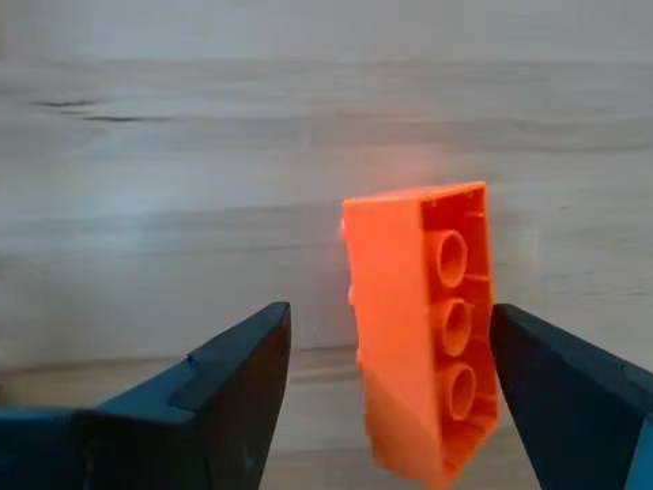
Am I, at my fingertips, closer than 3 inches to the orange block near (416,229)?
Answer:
yes
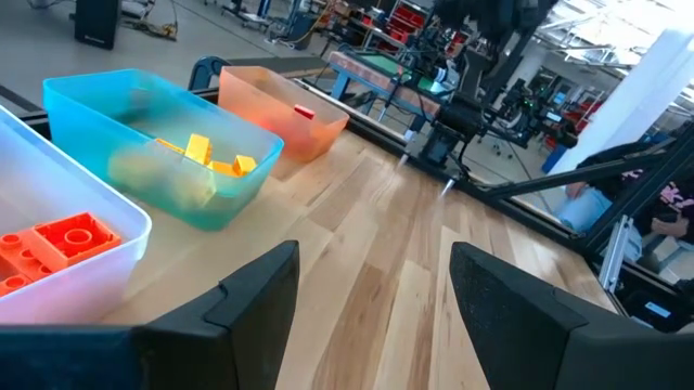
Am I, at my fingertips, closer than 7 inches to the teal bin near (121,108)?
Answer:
no
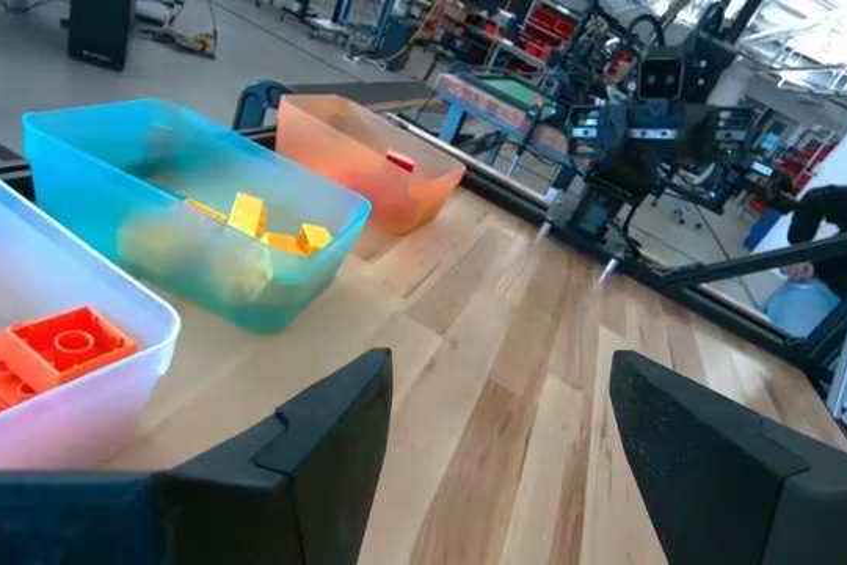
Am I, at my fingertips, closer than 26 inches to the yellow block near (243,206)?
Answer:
yes
